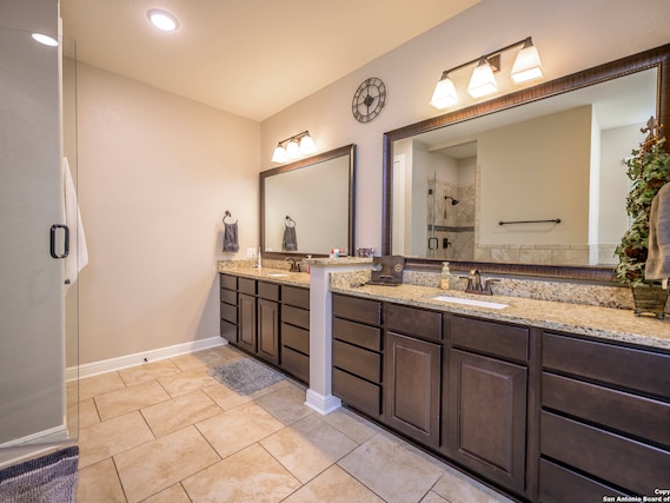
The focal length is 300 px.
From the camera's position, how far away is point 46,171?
68.8 inches

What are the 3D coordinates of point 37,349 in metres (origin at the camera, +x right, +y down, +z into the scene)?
(-1.78, 0.58, 1.74)

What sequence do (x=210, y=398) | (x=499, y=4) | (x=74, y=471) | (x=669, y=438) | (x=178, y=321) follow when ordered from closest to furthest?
(x=669, y=438), (x=74, y=471), (x=499, y=4), (x=210, y=398), (x=178, y=321)

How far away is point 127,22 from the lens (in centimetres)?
210

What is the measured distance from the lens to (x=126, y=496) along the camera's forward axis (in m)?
1.40

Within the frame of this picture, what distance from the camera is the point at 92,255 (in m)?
2.66

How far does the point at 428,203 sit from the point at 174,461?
228 cm

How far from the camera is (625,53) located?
1.54 m

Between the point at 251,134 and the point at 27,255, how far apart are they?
2634mm

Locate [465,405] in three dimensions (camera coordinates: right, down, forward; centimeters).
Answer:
(65, 77, 152)

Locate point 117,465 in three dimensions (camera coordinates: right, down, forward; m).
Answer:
(-1.18, 1.16, 1.59)

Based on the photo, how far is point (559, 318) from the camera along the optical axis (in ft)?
4.30

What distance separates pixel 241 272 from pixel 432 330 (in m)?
2.18

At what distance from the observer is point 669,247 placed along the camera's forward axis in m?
1.15

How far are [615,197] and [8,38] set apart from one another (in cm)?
338

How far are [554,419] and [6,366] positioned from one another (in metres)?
2.80

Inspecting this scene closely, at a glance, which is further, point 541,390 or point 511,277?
point 511,277

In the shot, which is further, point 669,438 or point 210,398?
point 210,398

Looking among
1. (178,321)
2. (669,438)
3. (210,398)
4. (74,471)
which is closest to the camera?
(669,438)

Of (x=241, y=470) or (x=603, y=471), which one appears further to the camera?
(x=241, y=470)

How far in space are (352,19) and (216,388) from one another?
9.78 feet

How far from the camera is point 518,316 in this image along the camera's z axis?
53.1 inches

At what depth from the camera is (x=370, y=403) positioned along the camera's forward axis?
76.4 inches
